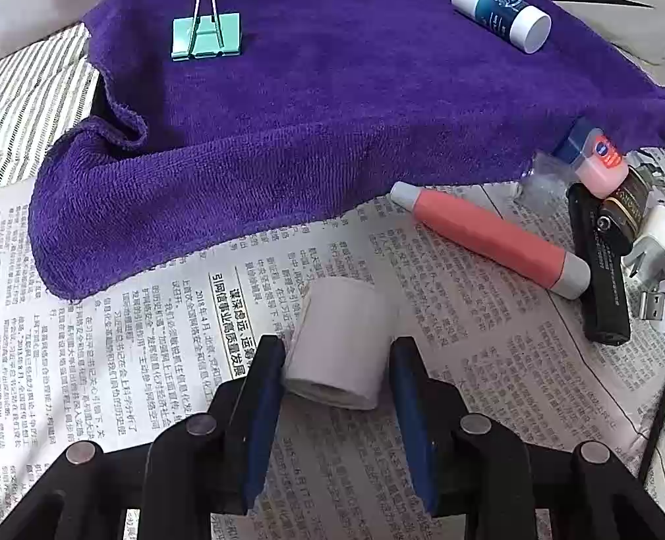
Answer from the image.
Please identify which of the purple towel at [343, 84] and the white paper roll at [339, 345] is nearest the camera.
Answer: the white paper roll
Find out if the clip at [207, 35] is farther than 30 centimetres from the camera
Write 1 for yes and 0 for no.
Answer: 0
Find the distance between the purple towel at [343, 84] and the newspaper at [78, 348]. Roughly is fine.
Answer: 18 centimetres
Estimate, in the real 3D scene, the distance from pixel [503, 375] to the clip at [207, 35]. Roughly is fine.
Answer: 23 centimetres
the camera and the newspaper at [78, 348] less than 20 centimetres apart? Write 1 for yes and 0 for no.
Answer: 1
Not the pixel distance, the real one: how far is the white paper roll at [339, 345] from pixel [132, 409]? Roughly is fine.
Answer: 7 centimetres
